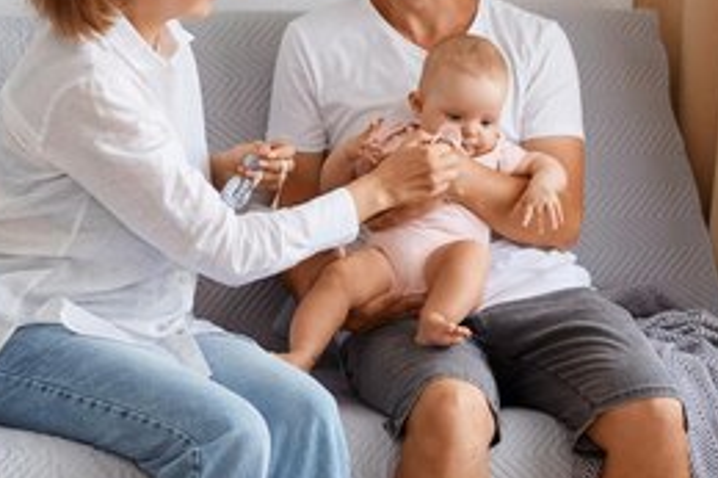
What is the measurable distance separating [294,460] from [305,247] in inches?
10.4

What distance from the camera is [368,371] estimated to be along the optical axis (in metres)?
2.67

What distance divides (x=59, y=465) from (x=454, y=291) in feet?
1.86

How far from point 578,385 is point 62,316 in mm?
624

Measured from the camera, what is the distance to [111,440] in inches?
94.9

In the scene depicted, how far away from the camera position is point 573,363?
268cm

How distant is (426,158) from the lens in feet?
8.72

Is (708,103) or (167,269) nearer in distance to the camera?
(167,269)

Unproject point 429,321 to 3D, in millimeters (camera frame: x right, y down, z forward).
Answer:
(84, 99, 2653)

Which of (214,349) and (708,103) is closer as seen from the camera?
(214,349)

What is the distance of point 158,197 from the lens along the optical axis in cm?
244

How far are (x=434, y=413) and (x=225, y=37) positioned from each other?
2.53 ft

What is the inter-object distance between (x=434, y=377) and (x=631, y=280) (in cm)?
64

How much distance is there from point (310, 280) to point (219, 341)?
22 centimetres

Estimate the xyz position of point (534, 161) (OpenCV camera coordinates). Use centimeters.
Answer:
(23, -10, 287)

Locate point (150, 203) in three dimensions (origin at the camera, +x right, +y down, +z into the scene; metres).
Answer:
(-0.23, -0.04, 2.45)

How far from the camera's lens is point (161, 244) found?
2.49 metres

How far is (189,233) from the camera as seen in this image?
246cm

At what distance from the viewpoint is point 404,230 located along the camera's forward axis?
2786 millimetres

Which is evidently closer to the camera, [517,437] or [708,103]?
[517,437]

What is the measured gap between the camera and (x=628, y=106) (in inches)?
127
